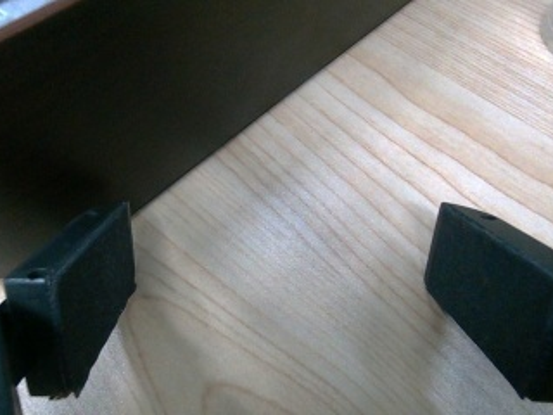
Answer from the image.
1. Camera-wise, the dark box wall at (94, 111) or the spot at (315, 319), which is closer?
The dark box wall at (94, 111)
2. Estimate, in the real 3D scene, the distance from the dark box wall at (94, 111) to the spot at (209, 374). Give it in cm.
6.5 cm
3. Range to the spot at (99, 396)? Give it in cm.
8.4 cm
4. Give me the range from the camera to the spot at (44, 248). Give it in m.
0.061 m
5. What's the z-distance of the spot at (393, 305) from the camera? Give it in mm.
101 mm
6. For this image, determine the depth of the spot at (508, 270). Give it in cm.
6.9 cm
